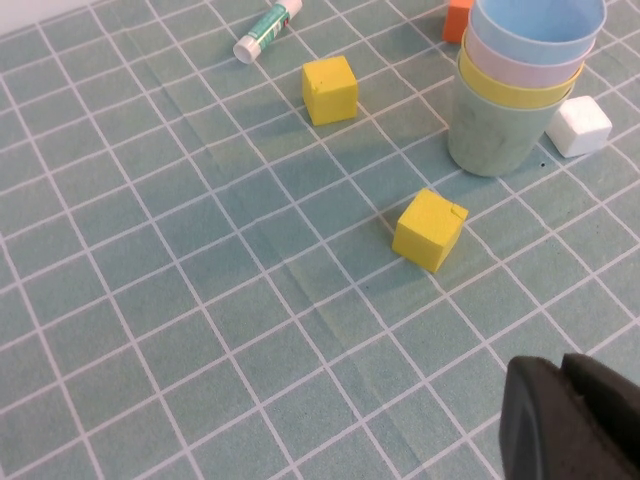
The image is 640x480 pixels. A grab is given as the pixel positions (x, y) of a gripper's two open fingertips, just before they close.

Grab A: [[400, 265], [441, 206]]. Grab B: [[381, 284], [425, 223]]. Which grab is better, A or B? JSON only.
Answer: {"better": "A", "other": "finger_hits_object"}

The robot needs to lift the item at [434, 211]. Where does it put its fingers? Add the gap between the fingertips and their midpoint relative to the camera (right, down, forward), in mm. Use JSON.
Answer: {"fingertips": [[391, 217], [463, 259]], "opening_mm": 59, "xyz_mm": [73, -6, 422]}

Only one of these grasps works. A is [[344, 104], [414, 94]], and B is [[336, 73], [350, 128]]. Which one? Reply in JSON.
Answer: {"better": "B", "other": "finger_hits_object"}

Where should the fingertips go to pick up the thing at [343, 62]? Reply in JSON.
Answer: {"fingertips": [[293, 109], [362, 96]]}

